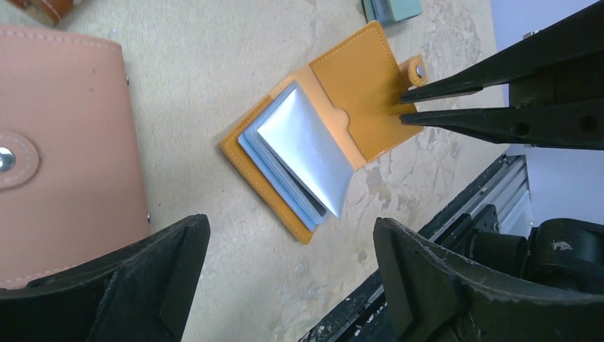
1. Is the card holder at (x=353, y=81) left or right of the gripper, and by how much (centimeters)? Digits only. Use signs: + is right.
4.4
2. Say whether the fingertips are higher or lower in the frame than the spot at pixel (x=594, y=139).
lower
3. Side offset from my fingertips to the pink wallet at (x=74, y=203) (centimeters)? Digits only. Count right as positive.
-9.5
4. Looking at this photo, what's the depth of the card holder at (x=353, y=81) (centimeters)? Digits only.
23.8
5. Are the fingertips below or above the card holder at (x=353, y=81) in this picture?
below
